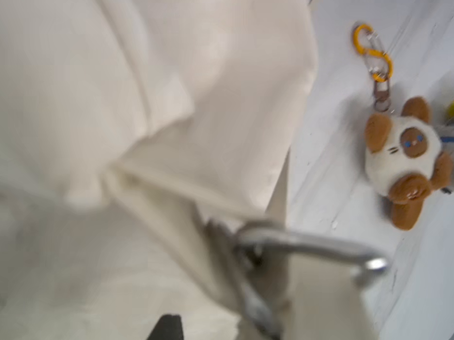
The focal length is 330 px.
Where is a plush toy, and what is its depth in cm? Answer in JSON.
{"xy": [409, 166], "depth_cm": 25.1}
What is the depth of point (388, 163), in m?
0.252
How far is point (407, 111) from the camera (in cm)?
28.0
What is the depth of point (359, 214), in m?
0.275
